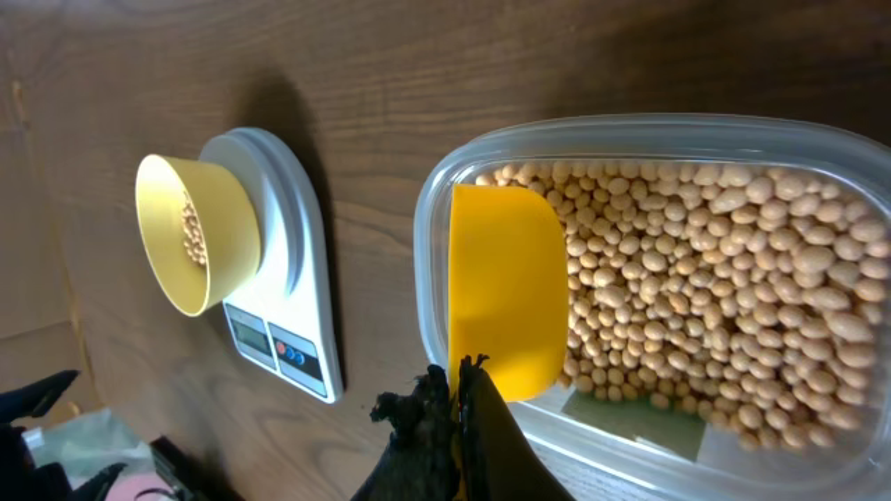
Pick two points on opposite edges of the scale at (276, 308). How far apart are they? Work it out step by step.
Real size ~ 22.0 cm
Edge pixels: (251, 129), (292, 384)
Size in pixels = sqrt((292 - 251)**2 + (384 - 129)**2) = 258 px
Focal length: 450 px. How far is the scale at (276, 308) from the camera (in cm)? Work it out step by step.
Distance = focal length * real size / size in pixels = 450 * 22.0 / 258 = 38.4 cm
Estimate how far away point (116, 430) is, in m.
0.999
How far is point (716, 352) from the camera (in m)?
0.155
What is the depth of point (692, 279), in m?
0.154
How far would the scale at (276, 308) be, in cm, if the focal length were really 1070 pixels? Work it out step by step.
Distance = focal length * real size / size in pixels = 1070 * 22.0 / 258 = 91.2 cm
